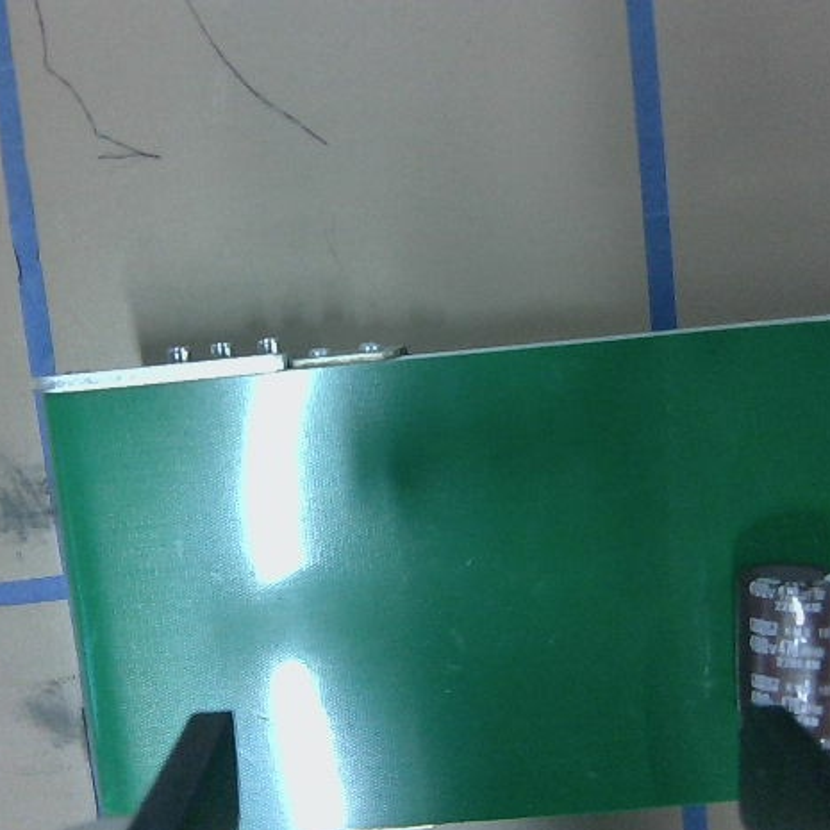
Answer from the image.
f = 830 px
The forward distance from the fingertips along the gripper's axis to the green conveyor belt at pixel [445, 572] is 0.100 m.
In the wrist camera view, aligning the jaws with the green conveyor belt takes a move of 0.004 m left and 0.003 m up.
